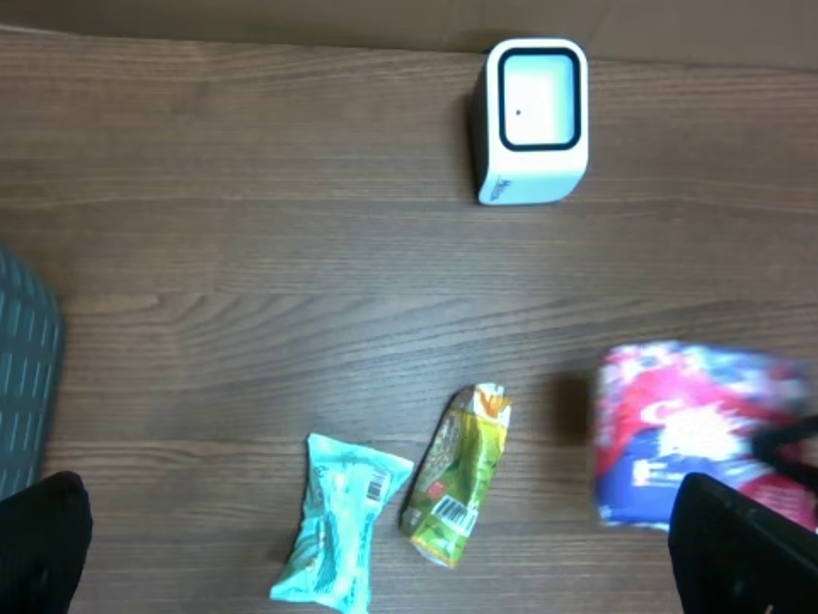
the white barcode scanner depth along approach from fingertips (centimeters) = 42
the green snack packet near (467, 442) depth along approach from fingertips (centimeters) = 27
the teal packet near (358, 476) depth along approach from fingertips (centimeters) = 26
EE vertical move in image to aim at the white barcode scanner = up
